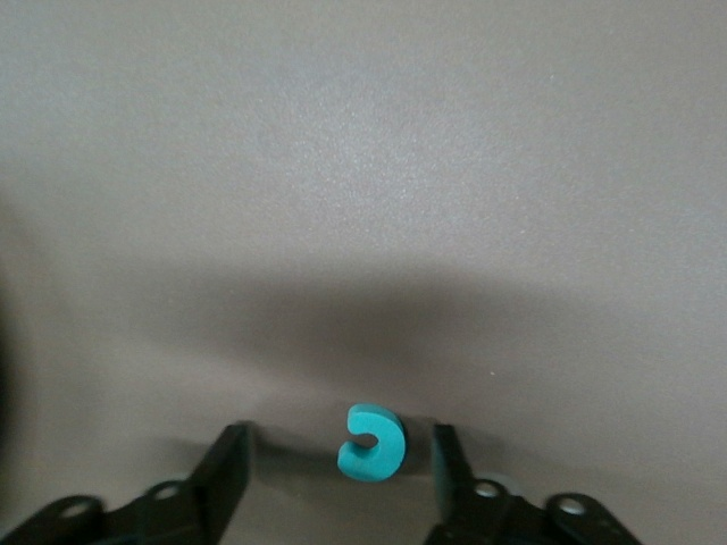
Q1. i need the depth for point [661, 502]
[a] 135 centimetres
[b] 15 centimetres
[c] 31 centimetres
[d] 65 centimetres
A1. [b] 15 centimetres

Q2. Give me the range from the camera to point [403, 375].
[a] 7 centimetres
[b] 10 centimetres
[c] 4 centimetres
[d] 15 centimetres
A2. [d] 15 centimetres

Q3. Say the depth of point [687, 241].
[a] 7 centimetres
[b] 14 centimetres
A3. [b] 14 centimetres

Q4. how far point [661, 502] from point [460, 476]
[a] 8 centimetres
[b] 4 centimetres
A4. [a] 8 centimetres

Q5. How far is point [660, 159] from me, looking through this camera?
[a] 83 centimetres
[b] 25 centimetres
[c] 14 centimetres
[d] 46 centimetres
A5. [c] 14 centimetres

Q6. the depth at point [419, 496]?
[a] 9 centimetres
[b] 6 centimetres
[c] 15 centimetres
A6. [c] 15 centimetres

